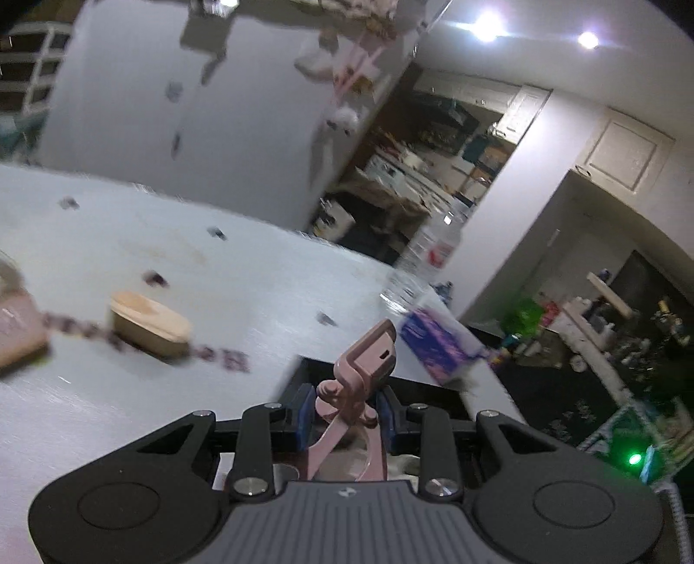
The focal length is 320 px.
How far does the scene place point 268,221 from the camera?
1.171 m

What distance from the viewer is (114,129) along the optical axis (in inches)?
28.86

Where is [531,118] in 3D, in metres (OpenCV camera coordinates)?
(1.178, -1.261, 1.523)

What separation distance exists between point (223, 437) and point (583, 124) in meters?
2.069

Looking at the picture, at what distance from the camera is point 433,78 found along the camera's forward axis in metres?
2.479

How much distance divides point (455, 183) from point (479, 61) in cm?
117.4

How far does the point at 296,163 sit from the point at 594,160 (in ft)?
4.845

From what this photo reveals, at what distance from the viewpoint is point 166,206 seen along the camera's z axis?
461mm

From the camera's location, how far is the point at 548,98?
1395 millimetres

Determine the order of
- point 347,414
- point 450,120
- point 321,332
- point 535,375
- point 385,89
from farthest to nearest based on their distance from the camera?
point 450,120
point 535,375
point 385,89
point 321,332
point 347,414

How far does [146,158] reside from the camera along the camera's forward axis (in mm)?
847

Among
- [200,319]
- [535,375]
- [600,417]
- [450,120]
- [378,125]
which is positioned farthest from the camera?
[378,125]

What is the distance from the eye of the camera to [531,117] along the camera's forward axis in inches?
60.00

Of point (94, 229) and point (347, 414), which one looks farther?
point (94, 229)

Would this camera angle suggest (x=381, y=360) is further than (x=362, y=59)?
No

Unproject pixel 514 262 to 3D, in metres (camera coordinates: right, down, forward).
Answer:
(0.947, -0.307, 1.639)

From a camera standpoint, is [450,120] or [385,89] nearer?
[385,89]

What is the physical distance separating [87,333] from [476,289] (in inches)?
72.27

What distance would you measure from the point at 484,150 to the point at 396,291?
2576 mm

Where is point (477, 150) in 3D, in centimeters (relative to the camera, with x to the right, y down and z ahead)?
(118.3, -150.1, 247.7)

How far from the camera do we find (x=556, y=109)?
135.4 cm

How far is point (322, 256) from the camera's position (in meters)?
0.607

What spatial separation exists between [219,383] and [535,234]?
1802 millimetres
